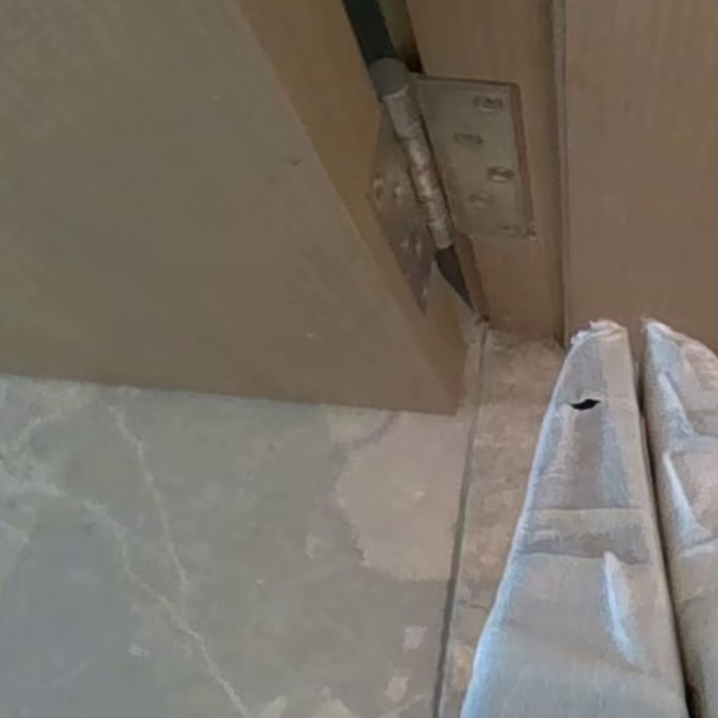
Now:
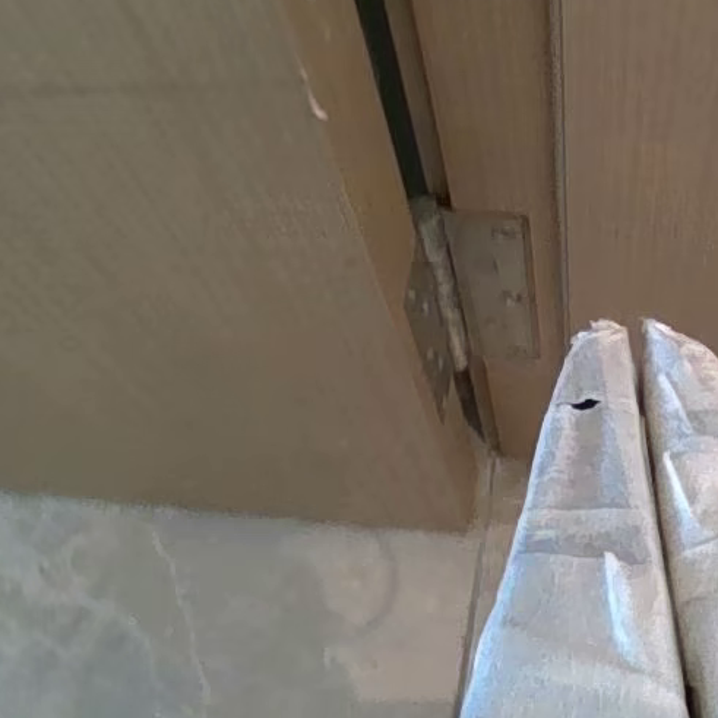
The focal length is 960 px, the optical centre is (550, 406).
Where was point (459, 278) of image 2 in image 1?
[437, 151]
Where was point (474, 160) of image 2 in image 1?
[448, 16]
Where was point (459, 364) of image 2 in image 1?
[442, 243]
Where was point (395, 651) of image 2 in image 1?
[382, 540]
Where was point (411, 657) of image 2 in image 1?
[399, 546]
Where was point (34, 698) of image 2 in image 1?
[4, 591]
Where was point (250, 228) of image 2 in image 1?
[163, 122]
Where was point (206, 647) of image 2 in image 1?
[181, 537]
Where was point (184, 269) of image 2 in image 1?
[92, 165]
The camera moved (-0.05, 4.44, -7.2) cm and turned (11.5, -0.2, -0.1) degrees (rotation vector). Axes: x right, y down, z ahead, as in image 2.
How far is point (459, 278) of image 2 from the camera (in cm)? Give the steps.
Same point in image 1: (437, 151)
Lens distortion: small
Without the rotation = (437, 151) rotated by (-11.5, 0.2, 0.1) degrees = (444, 349)
Parallax in y = 349 - 278 = 71 px
Pixels from centre = 349 - 406 = -57 px
Depth = (focal length * move down - pixels from centre * move ahead) / parallax = (960 * 4.44 - (-57) * (-7.2)) / 71 = (4262.4 - 410.4) / 71 = 3852 / 71 = 54.3 cm
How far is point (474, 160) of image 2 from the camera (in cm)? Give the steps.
Same point in image 1: (448, 16)
Lens distortion: small
Without the rotation = (448, 16) rotated by (-11.5, 0.2, 0.1) degrees = (458, 226)
Parallax in y = 226 - 160 = 66 px
Pixels from centre = 226 - 406 = -180 px
Depth = (focal length * move down - pixels from centre * move ahead) / parallax = (960 * 4.44 - (-180) * (-7.2)) / 66 = (4262.4 - 1296) / 66 = 2966.4 / 66 = 44.9 cm
